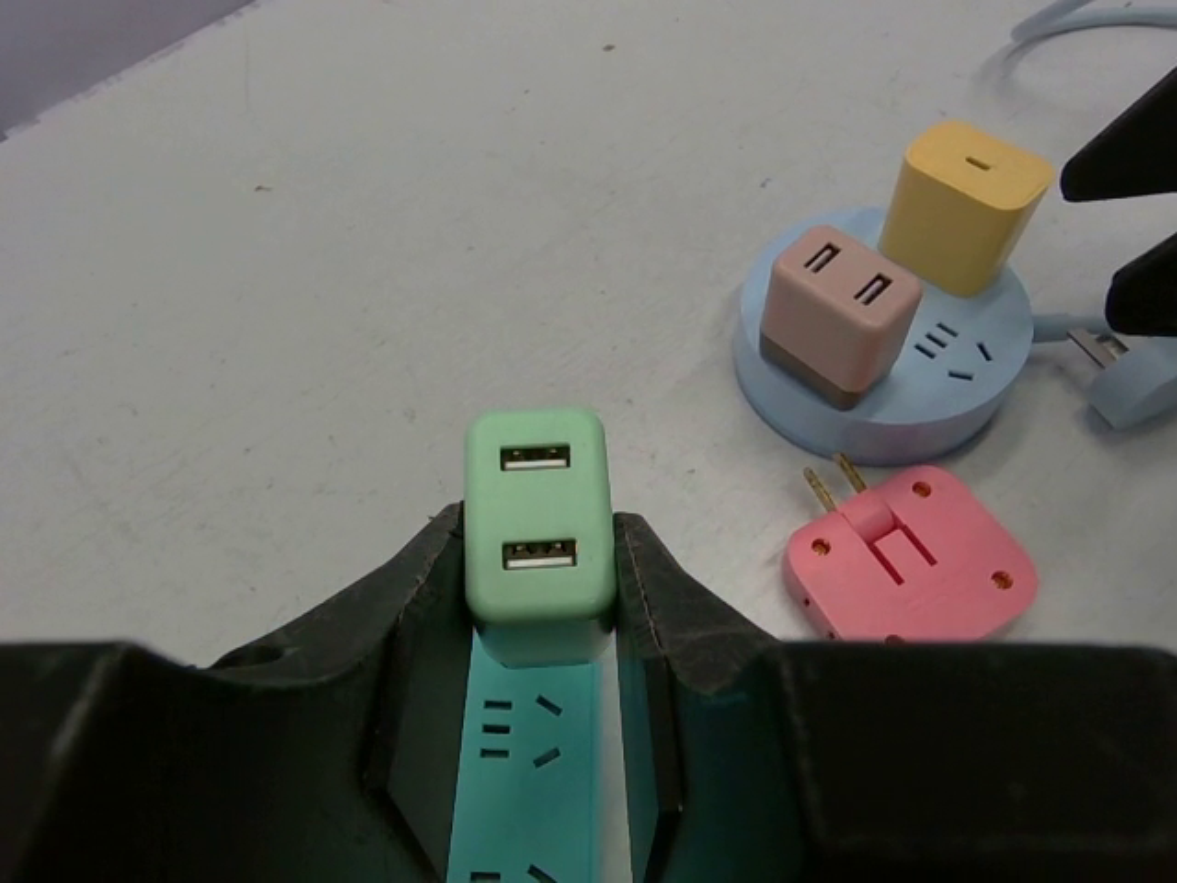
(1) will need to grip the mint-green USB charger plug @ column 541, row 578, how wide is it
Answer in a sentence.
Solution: Edge to edge, the mint-green USB charger plug @ column 541, row 578 spans 2.5 cm.
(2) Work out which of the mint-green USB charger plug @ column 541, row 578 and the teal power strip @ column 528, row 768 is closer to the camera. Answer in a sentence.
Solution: Out of the mint-green USB charger plug @ column 541, row 578 and the teal power strip @ column 528, row 768, closest to the camera is the mint-green USB charger plug.
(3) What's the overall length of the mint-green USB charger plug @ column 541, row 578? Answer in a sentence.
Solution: The estimated length of the mint-green USB charger plug @ column 541, row 578 is 4.8 cm.
